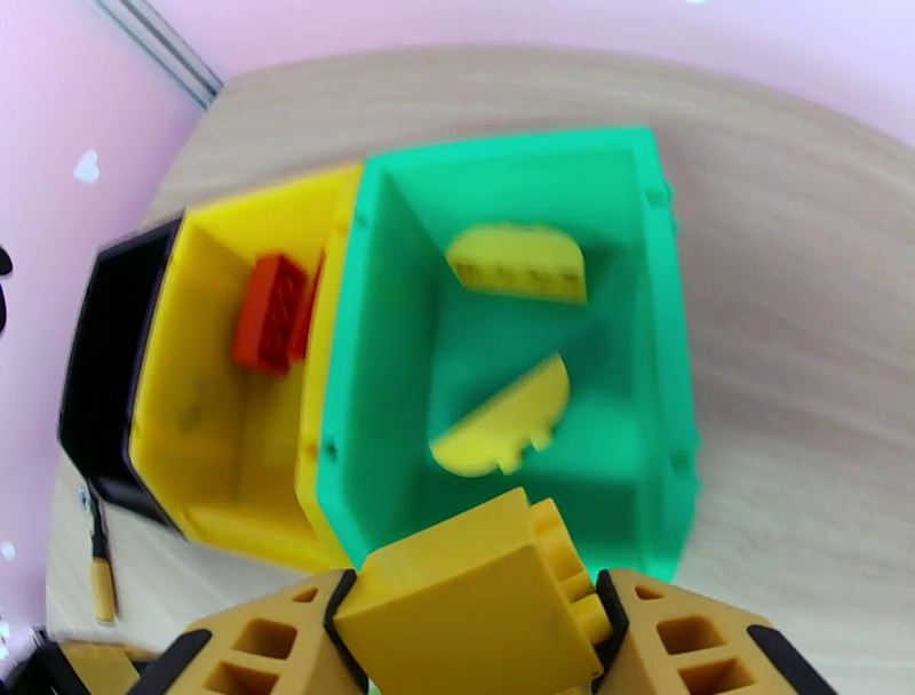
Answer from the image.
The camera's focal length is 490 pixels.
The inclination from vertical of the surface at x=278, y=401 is 88°.
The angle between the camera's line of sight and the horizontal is 64°.
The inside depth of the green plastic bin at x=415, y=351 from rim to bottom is 76 mm.
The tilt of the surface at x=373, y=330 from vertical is 0°.
